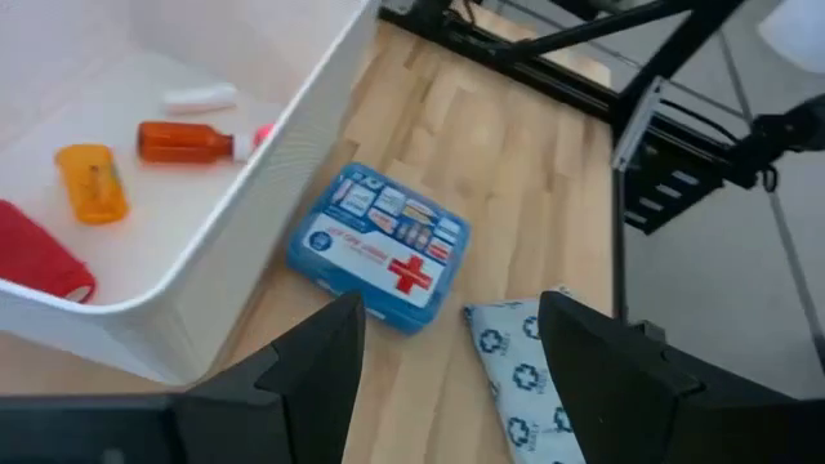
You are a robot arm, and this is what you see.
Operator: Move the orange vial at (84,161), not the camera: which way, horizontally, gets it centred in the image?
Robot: right
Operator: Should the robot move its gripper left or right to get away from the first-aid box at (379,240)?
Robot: right
